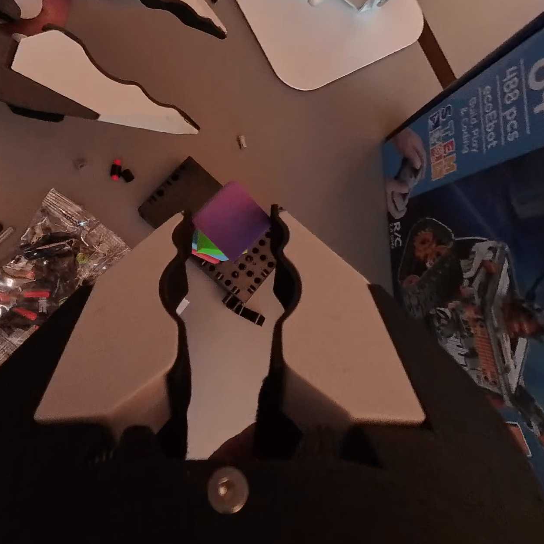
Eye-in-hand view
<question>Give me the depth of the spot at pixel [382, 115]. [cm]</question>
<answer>~33.1 cm</answer>
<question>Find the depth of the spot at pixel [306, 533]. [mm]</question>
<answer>~49 mm</answer>
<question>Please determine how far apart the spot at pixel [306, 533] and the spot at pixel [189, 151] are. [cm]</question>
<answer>~27.2 cm</answer>
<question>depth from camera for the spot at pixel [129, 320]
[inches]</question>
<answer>~3.1 in</answer>
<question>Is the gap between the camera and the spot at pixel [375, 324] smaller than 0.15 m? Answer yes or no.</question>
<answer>Yes</answer>
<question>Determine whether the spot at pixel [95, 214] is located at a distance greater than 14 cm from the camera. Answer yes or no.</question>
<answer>Yes</answer>
